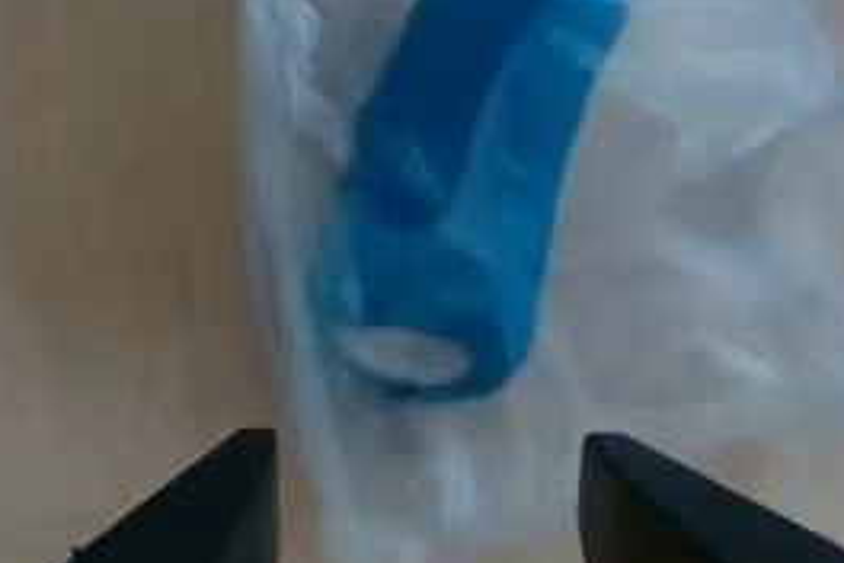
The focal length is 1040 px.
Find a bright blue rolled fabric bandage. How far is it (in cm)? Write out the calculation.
Location: (458, 164)
Edge pixels: (354, 133), (560, 192)
Apparent size = √((560 − 354)² + (192 − 133)²) = 214 px
True size ≈ 4.1 cm
Distance from the camera = focal length × true size ÷ apparent size = 1040 × 4.1 ÷ 214 = 19.9 cm
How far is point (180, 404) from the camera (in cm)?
19.1
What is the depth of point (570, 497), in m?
0.209
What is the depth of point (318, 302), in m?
0.208
